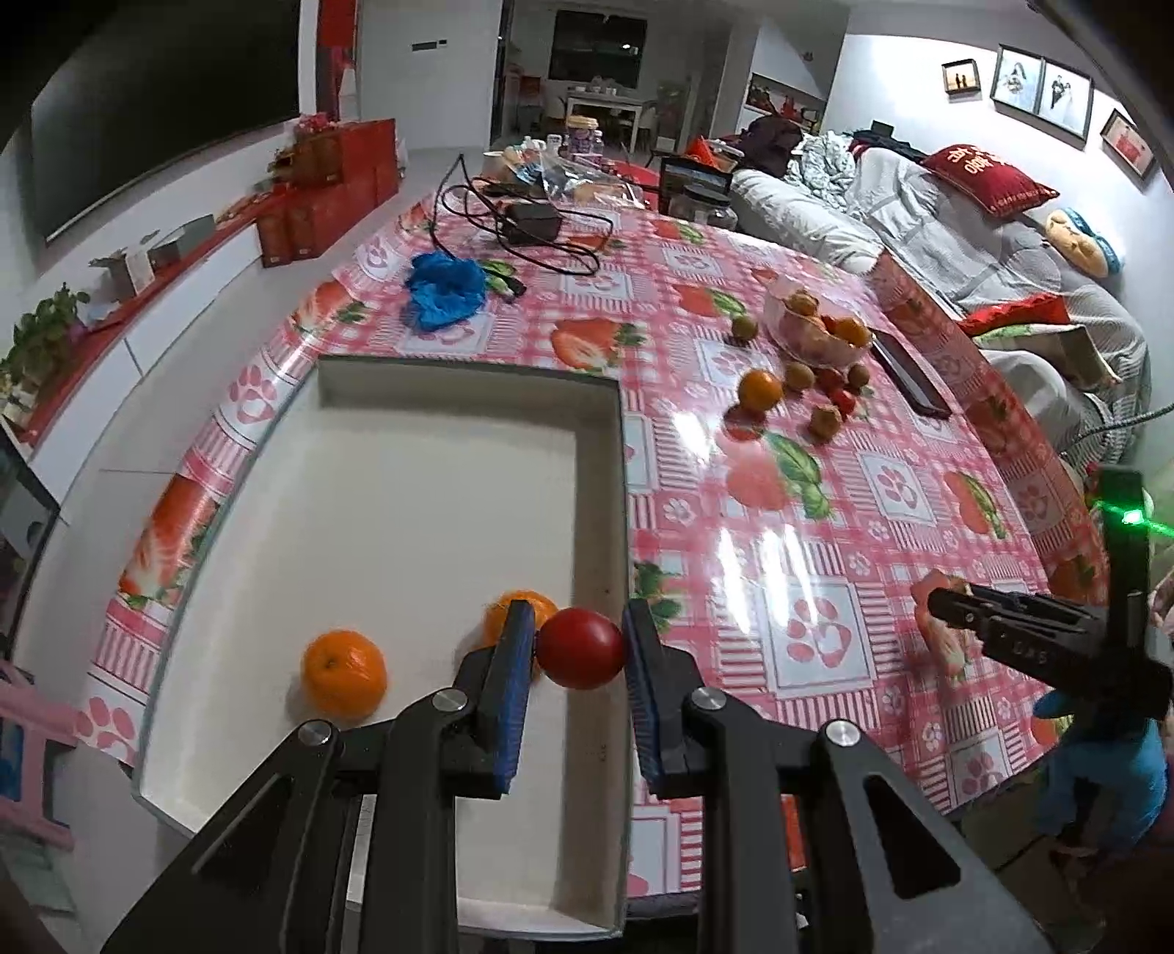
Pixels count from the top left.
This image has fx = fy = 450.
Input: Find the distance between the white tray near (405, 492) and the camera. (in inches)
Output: Close to 9.5 in.
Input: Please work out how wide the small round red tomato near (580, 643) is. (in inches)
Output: Maybe 0.9 in.
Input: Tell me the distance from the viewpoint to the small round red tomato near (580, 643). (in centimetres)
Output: Roughly 10.6 cm from the viewpoint.
